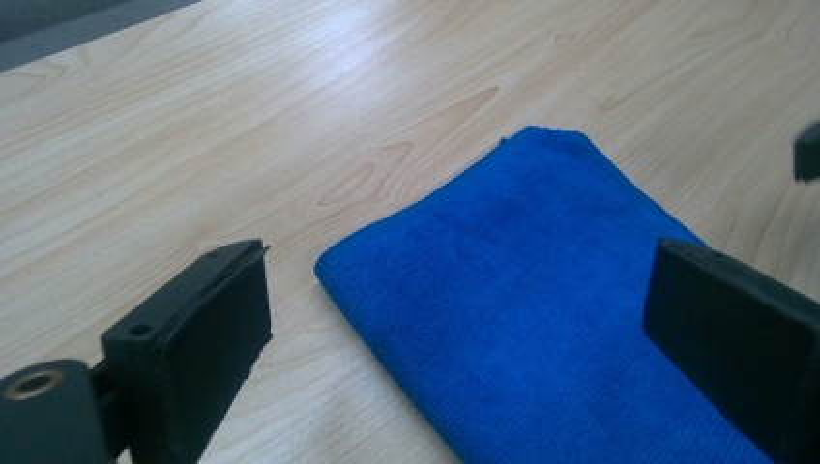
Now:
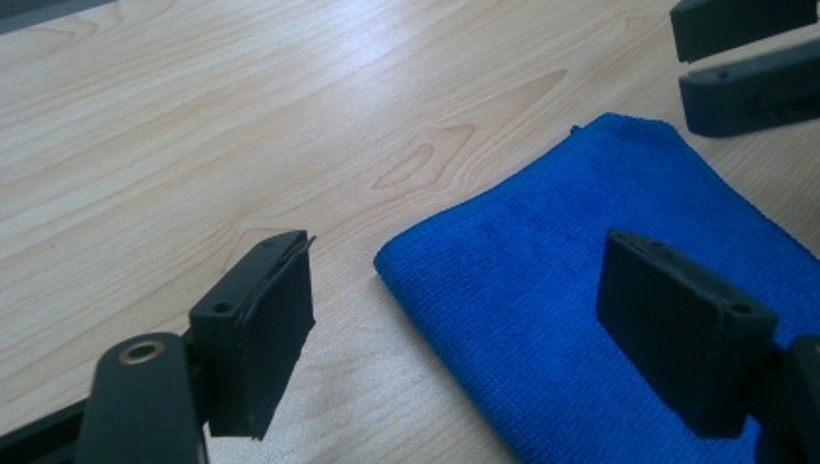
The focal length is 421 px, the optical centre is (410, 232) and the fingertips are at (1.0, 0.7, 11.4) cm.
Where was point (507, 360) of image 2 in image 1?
[427, 350]
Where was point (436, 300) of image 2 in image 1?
[364, 301]
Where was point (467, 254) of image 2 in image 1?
[393, 259]
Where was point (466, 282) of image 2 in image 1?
[391, 284]
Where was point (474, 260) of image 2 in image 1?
[400, 264]
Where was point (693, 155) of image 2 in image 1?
[604, 161]
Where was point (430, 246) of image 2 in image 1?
[360, 254]
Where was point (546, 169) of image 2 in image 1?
[471, 179]
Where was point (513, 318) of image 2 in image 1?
[434, 312]
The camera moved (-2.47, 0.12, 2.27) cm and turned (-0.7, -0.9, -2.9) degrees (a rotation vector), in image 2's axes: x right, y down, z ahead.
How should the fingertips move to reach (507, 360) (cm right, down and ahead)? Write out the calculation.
In image 1: (427, 350)
Lens distortion: small
Corrected for the turn = (427, 350) rotated by (0.7, 0.9, 2.9) degrees = (428, 345)
Parallax in x = 428 - 507 = -79 px
Pixels from centre = 428 - 410 = 18 px
Depth = (focal length * move right - pixels from centre * move ahead) / parallax = (421 * (-2.47) - 18 * 2.27) / (-79) = (-1039.87 - 40.86) / (-79) = -1080.73 / (-79) = 13.7 cm
Right of the camera = (x - centre x) * depth / focal length = (507 - 410) * 13.7 / 421 = 3.2 cm
Down from the camera = (y - centre y) * depth / focal length = (360 - 232) * 13.7 / 421 = 4.2 cm
From the fingertips = (right, down, depth) - fingertips = (3.2, 4.2, 13.7) - (1.0, 0.7, 11.4) = (2.2, 3.5, 2.3) cm
Between the fingers? no
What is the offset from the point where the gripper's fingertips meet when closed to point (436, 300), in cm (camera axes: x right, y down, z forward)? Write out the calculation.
In image 1: (364, 301)
Lens distortion: small
Corrected for the turn = (364, 301) rotated by (0.7, 0.9, 2.9) degrees = (367, 293)
Parallax in x = 367 - 436 = -69 px
Pixels from centre = 367 - 410 = -43 px
Depth = (focal length * move right - pixels from centre * move ahead) / parallax = (421 * (-2.47) - (-43) * 2.27) / (-69) = (-1039.87 - (-97.61)) / (-69) = -942.26 / (-69) = 13.7 cm
Right of the camera = (x - centre x) * depth / focal length = (436 - 410) * 13.7 / 421 = 0.8 cm
Down from the camera = (y - centre y) * depth / focal length = (300 - 232) * 13.7 / 421 = 2.2 cm
From the fingertips = (right, down, depth) - fingertips = (0.8, 2.2, 13.7) - (1.0, 0.7, 11.4) = (-0.2, 1.5, 2.3) cm
Between the fingers? no
